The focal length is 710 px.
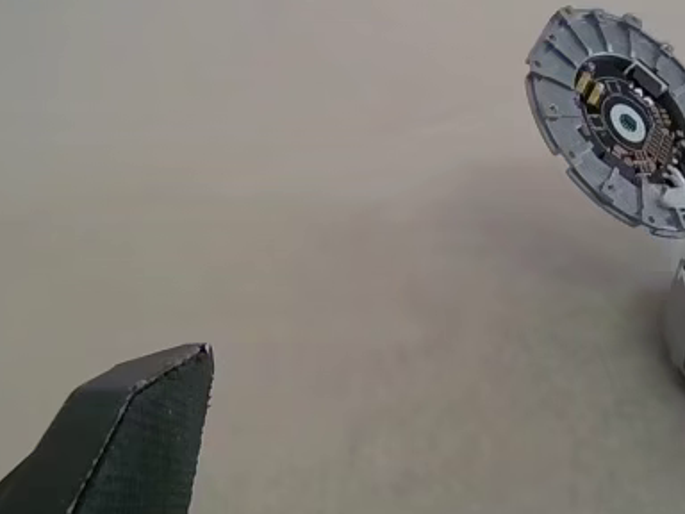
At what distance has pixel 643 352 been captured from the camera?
239 mm

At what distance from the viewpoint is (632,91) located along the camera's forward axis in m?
0.243

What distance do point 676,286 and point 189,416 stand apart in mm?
191

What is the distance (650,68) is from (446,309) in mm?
108

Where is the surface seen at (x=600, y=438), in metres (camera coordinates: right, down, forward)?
(0.080, 0.056, 0.211)

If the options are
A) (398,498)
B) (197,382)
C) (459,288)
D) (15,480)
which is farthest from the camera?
(459,288)

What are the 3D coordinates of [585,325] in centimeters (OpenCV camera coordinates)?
(8.8, 2.5, 24.9)

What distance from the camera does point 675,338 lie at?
229mm

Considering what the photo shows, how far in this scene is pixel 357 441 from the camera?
210 millimetres

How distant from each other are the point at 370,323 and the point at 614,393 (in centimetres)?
8.6

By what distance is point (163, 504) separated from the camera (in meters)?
0.080

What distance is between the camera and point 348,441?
0.687 ft

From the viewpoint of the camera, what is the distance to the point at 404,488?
0.644ft

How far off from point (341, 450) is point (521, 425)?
0.187ft

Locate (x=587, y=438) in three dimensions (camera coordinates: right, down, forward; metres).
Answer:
(0.076, 0.056, 0.211)

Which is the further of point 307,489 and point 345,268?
point 345,268

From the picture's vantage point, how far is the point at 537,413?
21.9cm

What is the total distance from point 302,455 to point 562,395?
87 millimetres

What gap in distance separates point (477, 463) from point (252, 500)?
66mm

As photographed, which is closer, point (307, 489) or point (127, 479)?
point (127, 479)

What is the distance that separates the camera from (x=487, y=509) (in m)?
0.190

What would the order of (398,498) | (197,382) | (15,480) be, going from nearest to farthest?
(15,480), (197,382), (398,498)

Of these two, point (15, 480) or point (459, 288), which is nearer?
point (15, 480)
